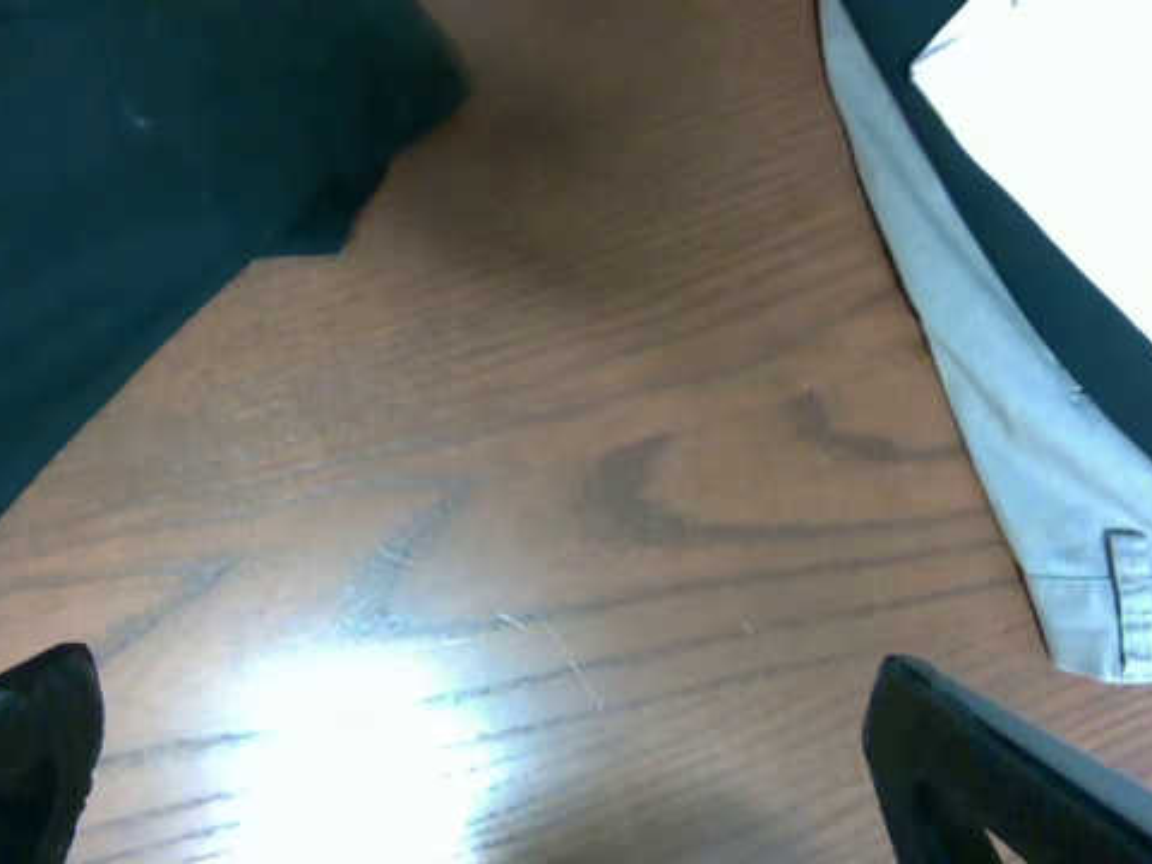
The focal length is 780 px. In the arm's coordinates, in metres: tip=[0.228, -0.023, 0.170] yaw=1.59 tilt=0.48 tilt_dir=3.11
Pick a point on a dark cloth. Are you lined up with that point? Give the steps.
Dark cloth: pixel (1105, 351)
Where the gripper would land: (472, 551)
Gap right in the image ≈ 0.202 m
Gap up in the image ≈ 0.067 m
Image right, in the arm's axes = (cos(yaw), sin(yaw)) = (cos(1.59), sin(1.59)) = (-0.019, 1.000)
Image up, in the arm's axes = (-sin(yaw), cos(yaw)) = (-1.000, -0.019)
Move = gap right × image right + gap up × image up = 0.202 × (-0.019, 1.000) + 0.067 × (-1.000, -0.019) = (-0.071, 0.201) m
Goal = tip + move = (0.228, -0.023) + (-0.071, 0.201) = (0.157, 0.178) m
Length of the move = √((-0.071)² + 0.201²) = 0.213 m
Lined up (within 0.02 m)? 0.213 ≥ 0.02, so no
